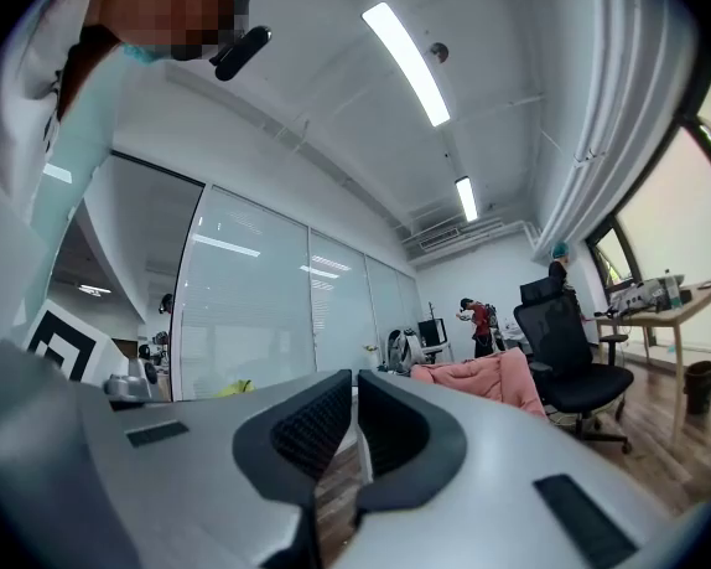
the spot at pixel (481,138) depth (from camera):
6.0 ft.
depth at the spot at pixel (260,280):
4.7 ft.
straight-line distance the spot at pixel (409,350) to the spot at pixel (287,164):
8.4 ft.
more remote of the spot at pixel (341,325) and the spot at pixel (418,258):
The spot at pixel (418,258).
distance camera to the spot at pixel (224,355):
3.5 ft.
viewer distance to the spot at pixel (287,164):
6.7 ft.
Euclidean distance the spot at pixel (260,280) to the spot at pixel (224,355):
2.1 ft.
